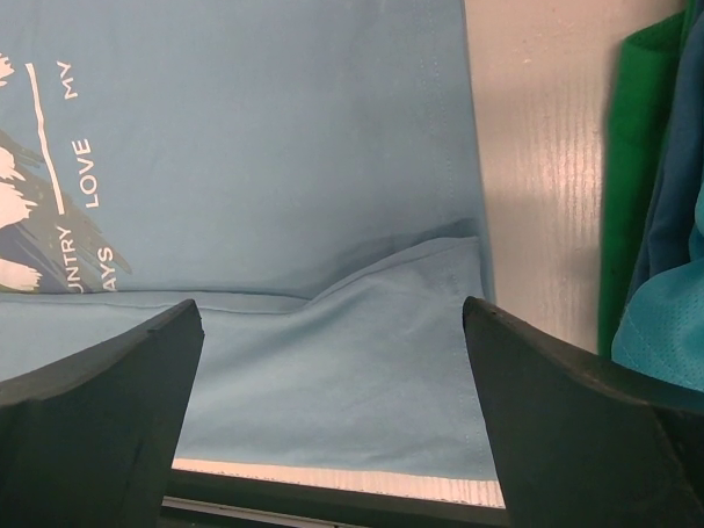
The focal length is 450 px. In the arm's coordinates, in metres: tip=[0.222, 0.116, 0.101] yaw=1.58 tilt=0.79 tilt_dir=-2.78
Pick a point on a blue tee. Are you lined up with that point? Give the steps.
Blue tee: pixel (679, 203)
Spot straight below the gripper: (391, 265)
Offset right in the picture: about 0.111 m
Offset up in the picture: about 0.034 m
Picture right, in the arm's axes = (cos(yaw), sin(yaw)) = (cos(1.58), sin(1.58)) = (-0.009, 1.000)
Picture up, in the arm's axes = (-sin(yaw), cos(yaw)) = (-1.000, -0.009)
Move = offset right * picture right + offset up * picture up = 0.111 * (-0.009, 1.000) + 0.034 * (-1.000, -0.009) = (-0.035, 0.111) m
New position = tip + move = (0.222, 0.116) + (-0.035, 0.111) = (0.187, 0.227) m
Distance to move = sqrt((-0.035)^2 + 0.111^2) = 0.116 m
Lined up (within 0.02 m)? 0.116 >= 0.02, so no
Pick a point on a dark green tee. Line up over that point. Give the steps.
Dark green tee: pixel (638, 145)
Spot straight below the gripper: (391, 265)
Offset right in the picture: about 0.103 m
Offset up in the picture: about 0.057 m
Picture right, in the arm's axes = (cos(yaw), sin(yaw)) = (cos(1.58), sin(1.58)) = (-0.009, 1.000)
Picture up, in the arm's axes = (-sin(yaw), cos(yaw)) = (-1.000, -0.009)
Move = offset right * picture right + offset up * picture up = 0.103 * (-0.009, 1.000) + 0.057 * (-1.000, -0.009) = (-0.058, 0.102) m
New position = tip + move = (0.222, 0.116) + (-0.058, 0.102) = (0.164, 0.218) m
Distance to move = sqrt((-0.058)^2 + 0.102^2) = 0.117 m
Lined up already (within 0.02 m)? 0.117 >= 0.02, so no
